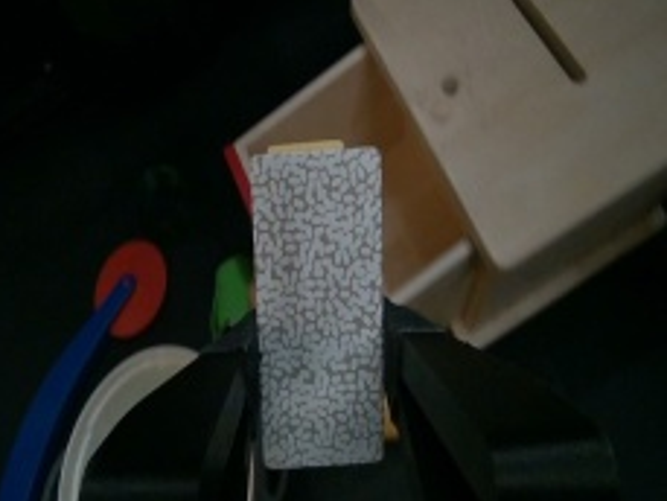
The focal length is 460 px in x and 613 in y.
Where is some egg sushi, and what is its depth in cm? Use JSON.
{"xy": [310, 295], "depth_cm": 11.8}
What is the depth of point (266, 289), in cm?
11.9
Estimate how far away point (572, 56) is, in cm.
22.8
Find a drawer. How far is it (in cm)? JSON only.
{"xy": [519, 83], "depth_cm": 22.8}
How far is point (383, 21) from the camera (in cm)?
25.6
